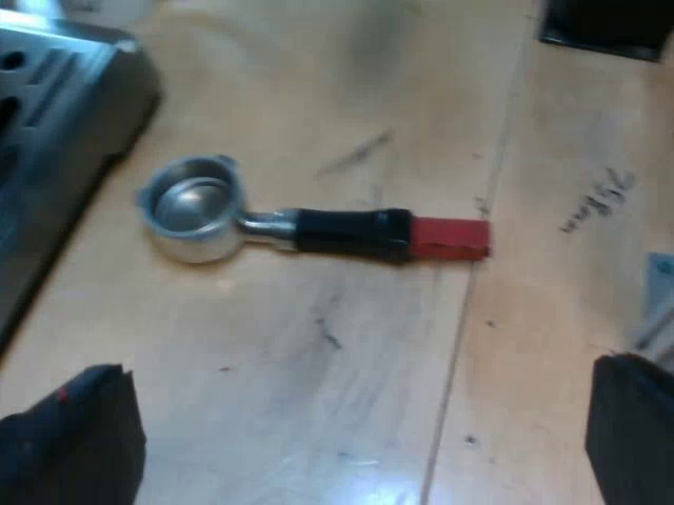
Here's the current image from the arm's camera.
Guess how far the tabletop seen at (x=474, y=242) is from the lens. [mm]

~371 millimeters

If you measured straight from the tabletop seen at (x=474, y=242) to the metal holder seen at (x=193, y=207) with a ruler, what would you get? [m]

~0.172 meters

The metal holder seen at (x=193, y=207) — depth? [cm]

~39.5 centimeters

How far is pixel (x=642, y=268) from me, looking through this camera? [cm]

~38.9 centimeters

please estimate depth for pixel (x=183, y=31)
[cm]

~51.0 centimeters

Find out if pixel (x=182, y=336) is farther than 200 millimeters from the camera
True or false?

True

